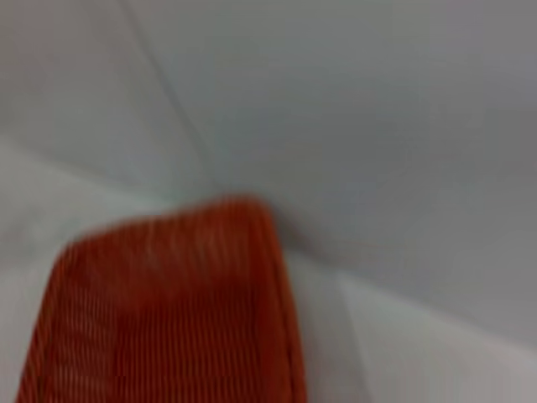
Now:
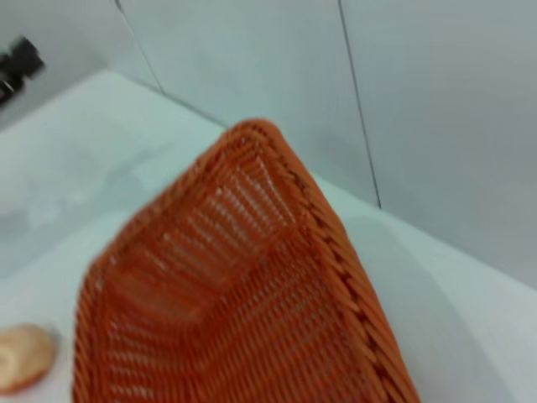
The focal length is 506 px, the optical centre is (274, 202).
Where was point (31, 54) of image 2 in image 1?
out of view
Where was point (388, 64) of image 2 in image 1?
[219, 146]
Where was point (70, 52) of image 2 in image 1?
out of view
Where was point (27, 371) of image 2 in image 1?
out of view
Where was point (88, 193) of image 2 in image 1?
out of view
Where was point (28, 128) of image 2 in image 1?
out of view
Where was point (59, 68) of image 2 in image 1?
out of view
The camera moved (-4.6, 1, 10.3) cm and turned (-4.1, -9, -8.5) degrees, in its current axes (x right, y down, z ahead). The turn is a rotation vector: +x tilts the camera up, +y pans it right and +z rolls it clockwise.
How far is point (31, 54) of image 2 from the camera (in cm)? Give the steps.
Match in image 1: out of view, so can't triangulate
Depth by eye ≈ 45.0 cm
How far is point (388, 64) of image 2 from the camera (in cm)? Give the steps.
Match in image 1: (219, 146)
Lens distortion: small
Corrected for the turn = (219, 146) rotated by (4.1, 9, 8.5) degrees = (310, 108)
Disparity in x = 310 - 388 = -78 px
Pixels from centre = 310 - 274 = 36 px
Depth = (focal length * move right - pixels from centre * move ahead) / disparity = (506 * (-4.6) - 36 * 10.3) / (-78) = (-2327.6 - 370.8) / (-78) = -2698.4 / (-78) = 34.6 cm
